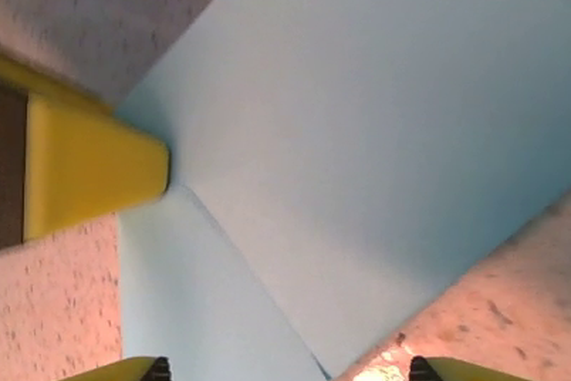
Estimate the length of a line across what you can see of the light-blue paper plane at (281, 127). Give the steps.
True size ≈ 10.1 cm
Endpoints: (194, 22), (427, 303)
Size in the image = √((427 − 194)² + (303 − 22)²) = 365 px
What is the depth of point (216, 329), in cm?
16.2
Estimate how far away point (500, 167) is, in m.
0.123
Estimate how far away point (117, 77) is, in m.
0.217
